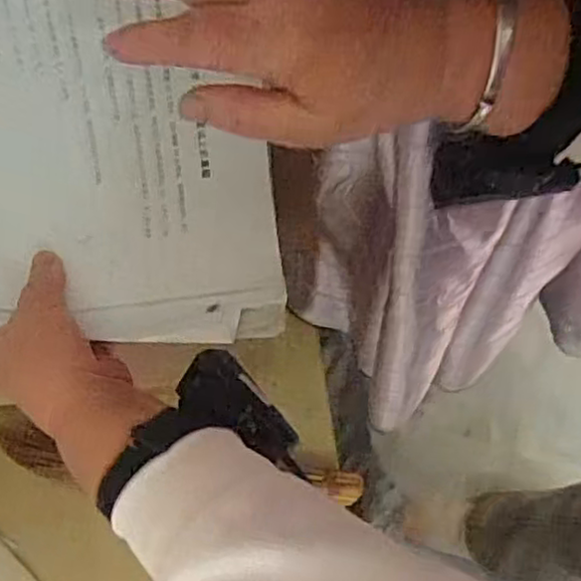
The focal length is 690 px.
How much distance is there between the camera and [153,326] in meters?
0.36

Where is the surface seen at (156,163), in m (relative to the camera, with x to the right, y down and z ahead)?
(-0.075, -0.069, 0.392)

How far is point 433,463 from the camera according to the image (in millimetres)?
880

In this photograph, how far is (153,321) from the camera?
0.36 m

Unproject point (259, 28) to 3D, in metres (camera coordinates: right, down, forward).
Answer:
(-0.013, -0.095, 0.272)

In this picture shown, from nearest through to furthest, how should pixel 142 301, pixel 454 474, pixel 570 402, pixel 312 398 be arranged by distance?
pixel 142 301 < pixel 312 398 < pixel 454 474 < pixel 570 402

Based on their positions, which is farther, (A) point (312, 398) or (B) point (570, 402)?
(B) point (570, 402)

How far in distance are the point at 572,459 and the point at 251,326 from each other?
689 millimetres

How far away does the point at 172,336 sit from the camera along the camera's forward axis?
0.35 metres

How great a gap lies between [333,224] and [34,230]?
0.875 ft

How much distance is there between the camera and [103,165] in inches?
15.33

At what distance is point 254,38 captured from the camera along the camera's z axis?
274mm

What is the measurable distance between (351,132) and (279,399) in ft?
1.38

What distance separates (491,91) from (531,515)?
0.59 meters

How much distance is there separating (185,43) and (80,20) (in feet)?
0.38

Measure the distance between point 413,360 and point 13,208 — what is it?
0.33 metres

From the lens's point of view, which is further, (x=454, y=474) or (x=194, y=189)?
(x=454, y=474)

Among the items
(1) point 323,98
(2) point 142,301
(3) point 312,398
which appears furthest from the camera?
(3) point 312,398

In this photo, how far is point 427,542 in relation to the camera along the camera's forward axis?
2.897 ft

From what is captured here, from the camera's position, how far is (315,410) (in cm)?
68.8

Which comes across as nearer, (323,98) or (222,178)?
(323,98)

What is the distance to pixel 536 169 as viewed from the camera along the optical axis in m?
0.35

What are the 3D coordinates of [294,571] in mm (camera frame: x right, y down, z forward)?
(2, 101, 238)
